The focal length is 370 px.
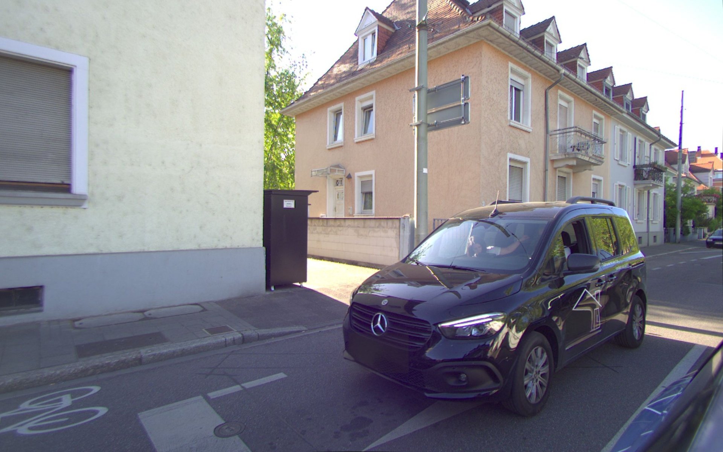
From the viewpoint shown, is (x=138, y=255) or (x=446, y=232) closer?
(x=446, y=232)

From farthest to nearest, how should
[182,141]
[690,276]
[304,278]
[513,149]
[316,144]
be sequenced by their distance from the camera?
1. [316,144]
2. [513,149]
3. [690,276]
4. [304,278]
5. [182,141]

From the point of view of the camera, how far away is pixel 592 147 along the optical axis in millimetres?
18408

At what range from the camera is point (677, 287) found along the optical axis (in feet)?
29.7

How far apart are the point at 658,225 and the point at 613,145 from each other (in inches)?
439

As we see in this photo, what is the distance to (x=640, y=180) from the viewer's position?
23.3 meters

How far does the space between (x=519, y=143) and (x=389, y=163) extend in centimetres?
488

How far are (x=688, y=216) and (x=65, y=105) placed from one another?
153 ft

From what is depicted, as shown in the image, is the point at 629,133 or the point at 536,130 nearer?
the point at 536,130

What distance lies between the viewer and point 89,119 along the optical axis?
5441mm

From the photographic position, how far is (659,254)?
18.9 meters

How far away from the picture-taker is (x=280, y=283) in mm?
7949

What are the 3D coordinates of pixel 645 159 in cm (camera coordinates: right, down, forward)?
(1929, -396, 2493)

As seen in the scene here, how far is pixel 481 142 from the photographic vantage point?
12.1 metres

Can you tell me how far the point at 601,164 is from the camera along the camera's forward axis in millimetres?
19208

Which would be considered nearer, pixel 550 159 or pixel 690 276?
pixel 690 276

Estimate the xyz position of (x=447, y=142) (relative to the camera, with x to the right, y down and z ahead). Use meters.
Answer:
(3.18, -2.68, 13.12)

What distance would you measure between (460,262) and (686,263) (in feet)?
54.2

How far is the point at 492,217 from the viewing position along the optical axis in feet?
13.7

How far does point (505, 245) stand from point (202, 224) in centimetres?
489

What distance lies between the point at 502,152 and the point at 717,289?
21.7ft

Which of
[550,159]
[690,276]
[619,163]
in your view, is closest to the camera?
[690,276]

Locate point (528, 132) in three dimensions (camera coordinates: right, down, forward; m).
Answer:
(6.51, -3.24, 14.11)
